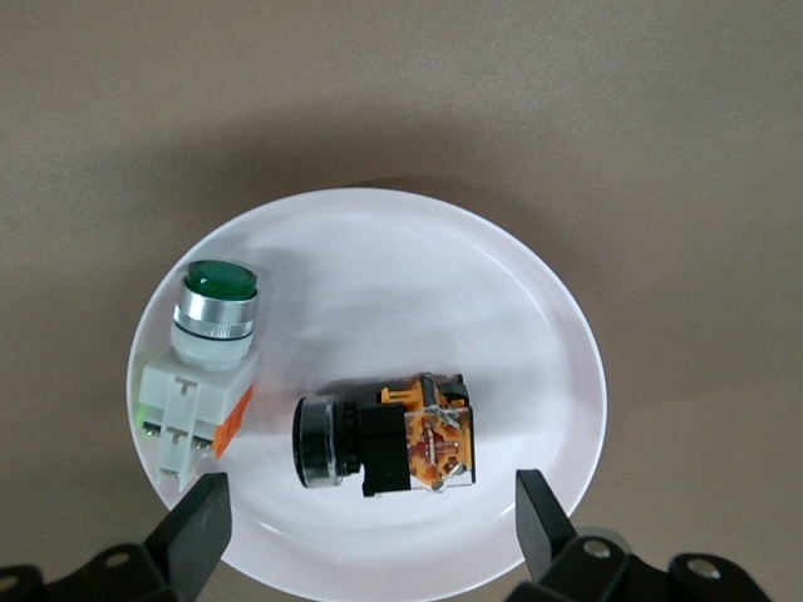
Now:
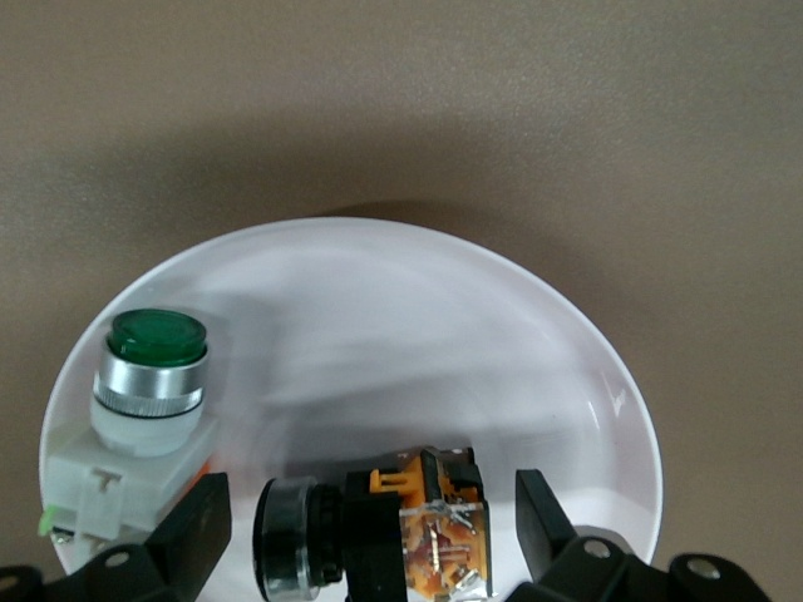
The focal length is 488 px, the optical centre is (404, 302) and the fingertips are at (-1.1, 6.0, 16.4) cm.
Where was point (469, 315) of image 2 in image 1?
[461, 268]
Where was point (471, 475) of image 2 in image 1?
[460, 390]
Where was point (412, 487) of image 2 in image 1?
[414, 399]
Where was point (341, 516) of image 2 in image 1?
[359, 420]
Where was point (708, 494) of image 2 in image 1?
[644, 411]
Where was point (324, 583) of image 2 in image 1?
[347, 473]
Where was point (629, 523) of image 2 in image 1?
[582, 432]
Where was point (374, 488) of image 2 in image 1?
[384, 400]
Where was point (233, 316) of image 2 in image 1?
[276, 268]
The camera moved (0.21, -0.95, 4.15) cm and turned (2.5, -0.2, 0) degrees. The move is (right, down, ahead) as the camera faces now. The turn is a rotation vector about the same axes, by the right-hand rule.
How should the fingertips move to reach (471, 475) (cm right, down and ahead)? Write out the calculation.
Same point in image 1: (460, 390)
Lens distortion: small
Corrected for the turn = (460, 390) rotated by (-2.5, 0.2, 0) degrees = (462, 412)
Disparity in y = 412 - 475 = -63 px
Pixels from centre = 412 - 302 = 110 px
Depth = (focal length × move down - pixels from centre × move ahead) / disparity = (488 × (-0.95) - 110 × 4.15) / (-63) = (-463.6 - 456.5) / (-63) = -920.1 / (-63) = 14.6 cm
Right of the camera = (x - centre x) × depth / focal length = (471 - 404) × 14.6 / 488 = 2.0 cm
Down from the camera = (y - centre y) × depth / focal length = (475 - 302) × 14.6 / 488 = 5.2 cm
From the fingertips = (right, down, depth) - fingertips = (2.0, 5.2, 14.6) - (-1.1, 6.0, 16.4) = (3.1, -0.8, -1.8) cm
Would closing now pinch that exact spot? maybe
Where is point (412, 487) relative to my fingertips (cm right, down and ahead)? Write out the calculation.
Same point in image 1: (414, 399)
Lens distortion: small
Corrected for the turn = (414, 399) rotated by (-2.5, 0.2, 0) degrees = (416, 421)
Disparity in y = 421 - 487 = -66 px
Pixels from centre = 421 - 302 = 119 px
Depth = (focal length × move down - pixels from centre × move ahead) / disparity = (488 × (-0.95) - 119 × 4.15) / (-66) = (-463.6 - 493.85) / (-66) = -957.45 / (-66) = 14.5 cm
Right of the camera = (x - centre x) × depth / focal length = (412 - 404) × 14.5 / 488 = 0.2 cm
Down from the camera = (y - centre y) × depth / focal length = (487 - 302) × 14.5 / 488 = 5.5 cm
From the fingertips = (right, down, depth) - fingertips = (0.2, 5.5, 14.5) - (-1.1, 6.0, 16.4) = (1.3, -0.5, -1.9) cm
Would closing now pinch that exact spot? yes
